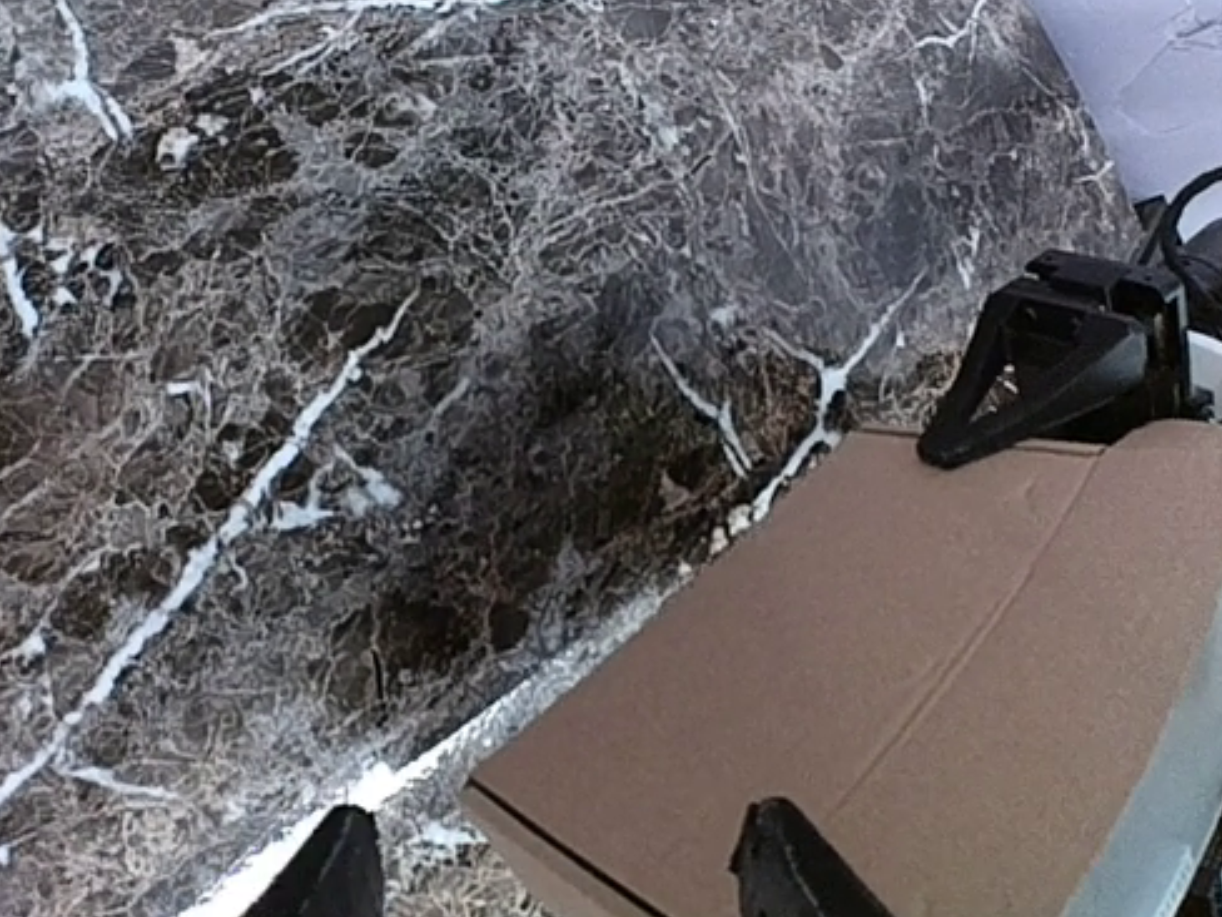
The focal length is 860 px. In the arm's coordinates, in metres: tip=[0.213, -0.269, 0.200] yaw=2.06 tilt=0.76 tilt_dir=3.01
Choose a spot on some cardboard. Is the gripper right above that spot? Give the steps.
Cardboard: pixel (942, 660)
Where the gripper would land: (283, 656)
Gap right in the picture: about 0.113 m
Gap up in the picture: about 0.006 m
Picture right, in the arm's axes = (cos(yaw), sin(yaw)) = (cos(2.06), sin(2.06)) = (-0.470, 0.883)
Picture up, in the arm's axes = (-sin(yaw), cos(yaw)) = (-0.883, -0.470)
Move = gap right * picture right + gap up * picture up = 0.113 * (-0.470, 0.883) + 0.006 * (-0.883, -0.470) = (-0.058, 0.097) m
New position = tip + move = (0.213, -0.269) + (-0.058, 0.097) = (0.155, -0.172) m
Distance to move = sqrt((-0.058)^2 + 0.097^2) = 0.113 m
Lined up (within 0.02 m)? 0.113 >= 0.02, so no
